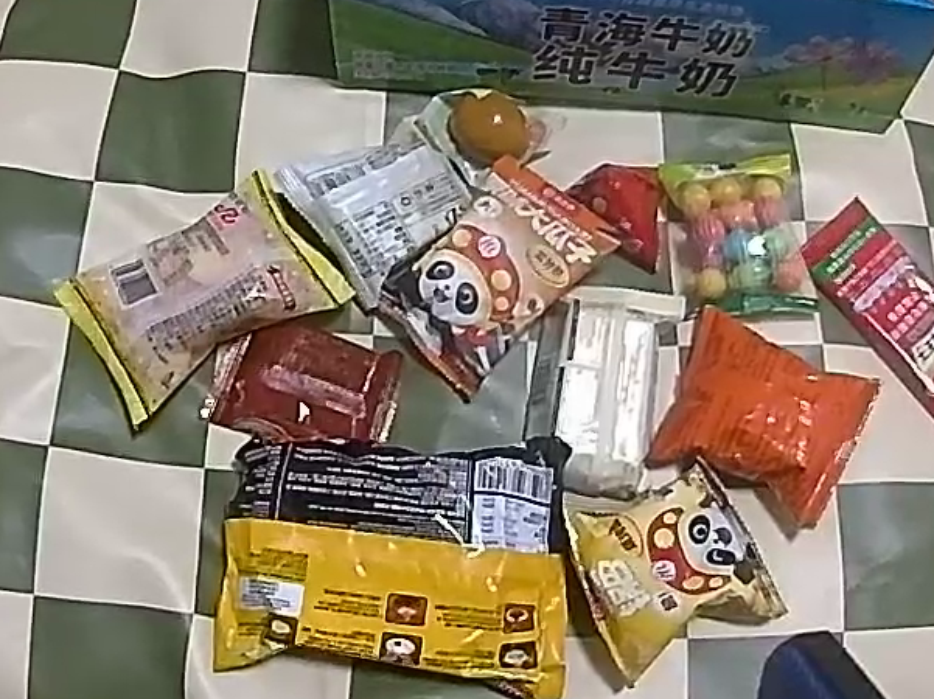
If a vertical line is drawn on the image halfway between the panda packet located at x=526, y=241 and the yellow packet located at x=378, y=598, is the panda packet located at x=526, y=241 to its left or right?
A) right
B) left
A) right

In the picture, if the yellow packet located at x=378, y=598 slid a little to the right, would the sideways gap between the yellow packet located at x=378, y=598 and the panda packet located at x=526, y=241 widen?
A) no
B) yes
A) no

